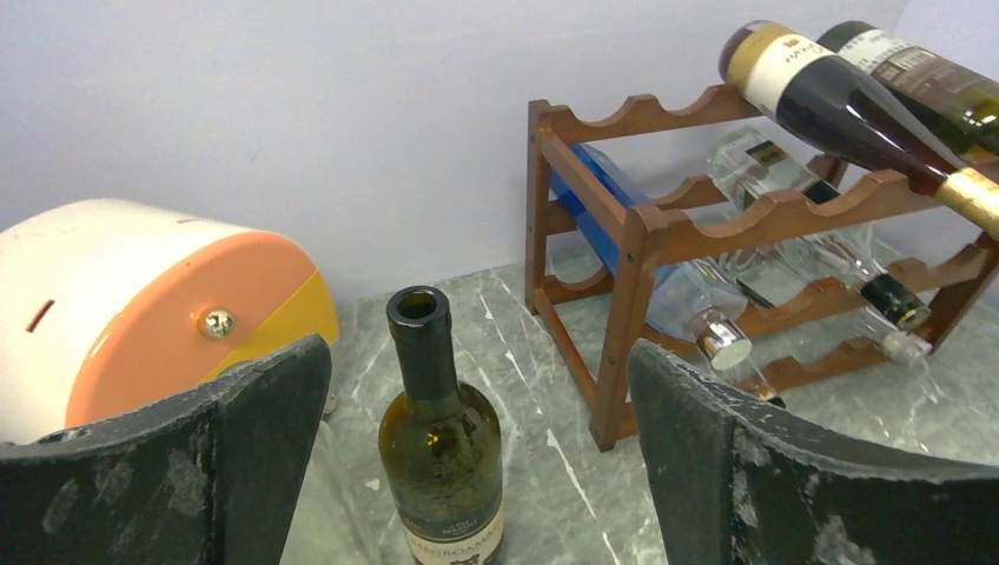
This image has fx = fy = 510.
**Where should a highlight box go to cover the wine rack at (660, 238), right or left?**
right

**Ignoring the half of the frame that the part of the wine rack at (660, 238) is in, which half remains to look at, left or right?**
left

